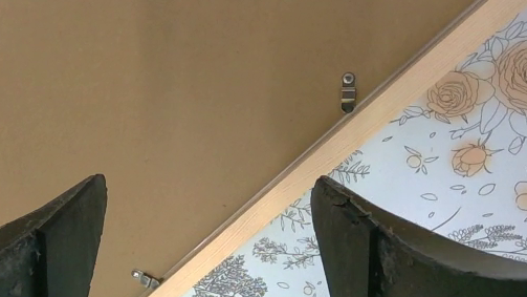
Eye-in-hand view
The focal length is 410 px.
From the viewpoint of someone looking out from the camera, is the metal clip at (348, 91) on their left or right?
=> Right
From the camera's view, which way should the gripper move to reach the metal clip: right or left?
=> Right
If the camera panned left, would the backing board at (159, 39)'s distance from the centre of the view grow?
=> No
